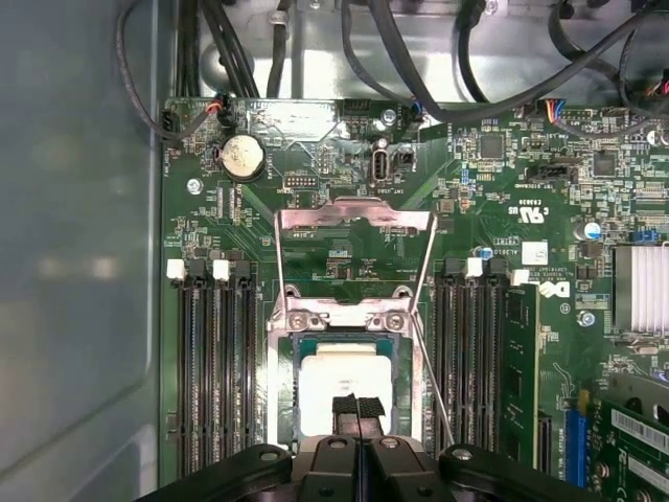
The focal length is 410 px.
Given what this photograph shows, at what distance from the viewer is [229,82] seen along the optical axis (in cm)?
21.8

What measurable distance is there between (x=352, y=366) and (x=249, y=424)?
5.9 centimetres

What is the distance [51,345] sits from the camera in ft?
0.41

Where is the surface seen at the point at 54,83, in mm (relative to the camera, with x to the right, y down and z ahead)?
(-85, -52, 124)

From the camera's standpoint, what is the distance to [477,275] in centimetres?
19.6

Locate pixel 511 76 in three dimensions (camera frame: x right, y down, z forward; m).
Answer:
(0.096, -0.097, 0.222)

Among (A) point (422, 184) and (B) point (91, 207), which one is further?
(A) point (422, 184)

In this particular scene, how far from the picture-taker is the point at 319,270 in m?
0.20

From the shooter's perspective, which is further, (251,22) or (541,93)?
(251,22)

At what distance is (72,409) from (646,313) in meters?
0.25

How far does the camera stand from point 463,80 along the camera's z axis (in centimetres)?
21.5

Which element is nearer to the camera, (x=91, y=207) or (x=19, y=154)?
(x=19, y=154)

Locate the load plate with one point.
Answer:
[355,214]

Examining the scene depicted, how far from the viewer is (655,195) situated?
0.21m

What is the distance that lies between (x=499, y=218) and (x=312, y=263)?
3.80 inches

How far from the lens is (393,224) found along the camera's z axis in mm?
159

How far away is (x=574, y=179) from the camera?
20.6 centimetres

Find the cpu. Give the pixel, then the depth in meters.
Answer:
(335, 382), 0.195 meters

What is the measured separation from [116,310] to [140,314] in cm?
2.2
